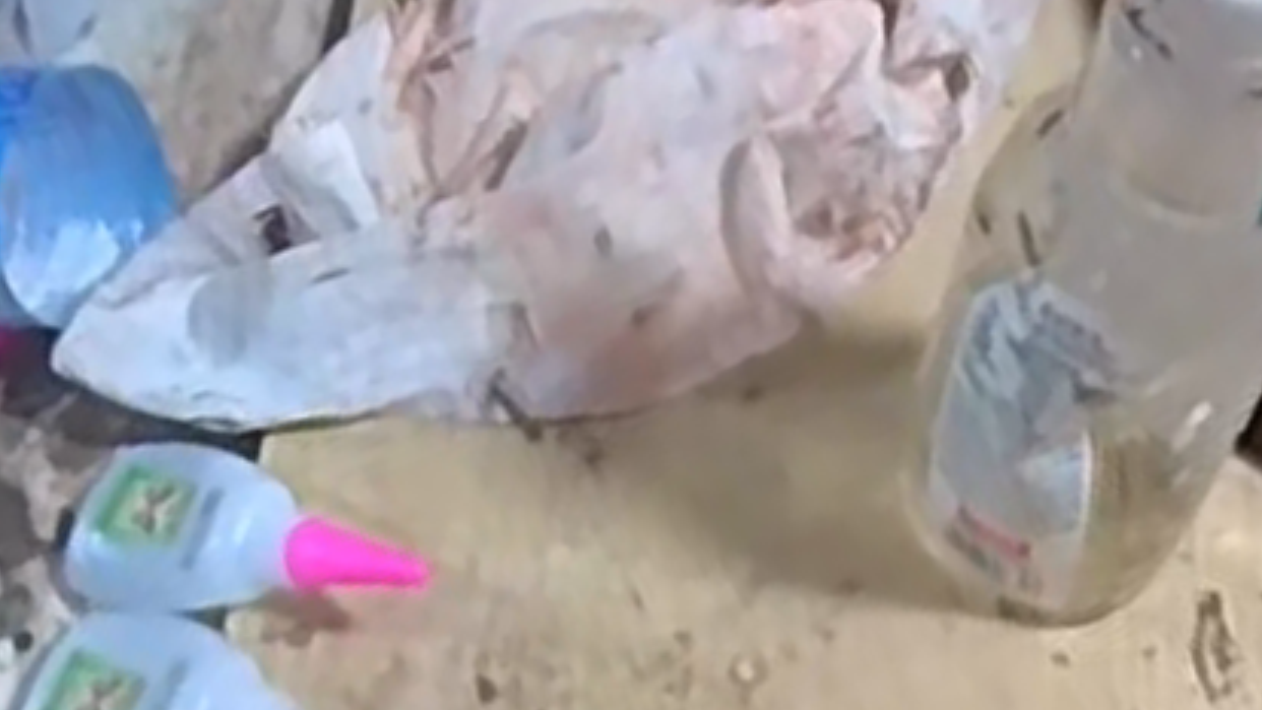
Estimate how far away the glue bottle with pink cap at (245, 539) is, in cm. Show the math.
Edges: (62, 564), (427, 564)
Real span: about 8.4 cm
Apparent span = 427 - 62 = 365 px
Focal length: about 2080 px
Distance from the camera = focal length * real span / apparent span = 2080 * 8.4 / 365 = 47.9 cm
